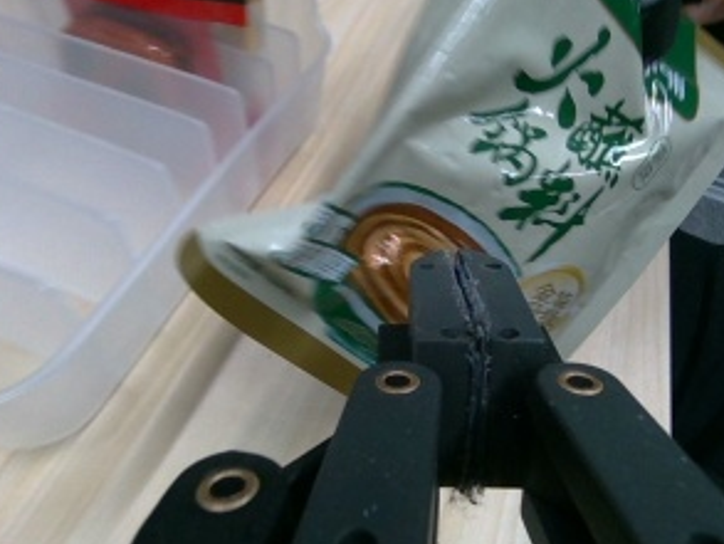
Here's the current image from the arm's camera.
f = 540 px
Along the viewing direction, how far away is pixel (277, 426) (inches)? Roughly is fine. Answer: 8 in
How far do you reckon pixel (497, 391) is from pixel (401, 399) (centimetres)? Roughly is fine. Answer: 2 cm
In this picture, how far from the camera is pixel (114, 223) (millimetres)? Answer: 172 mm
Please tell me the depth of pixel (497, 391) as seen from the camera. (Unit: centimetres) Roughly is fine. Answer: 8 cm
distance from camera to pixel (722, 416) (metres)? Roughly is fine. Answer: 0.29 m
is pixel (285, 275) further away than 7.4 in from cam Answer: no
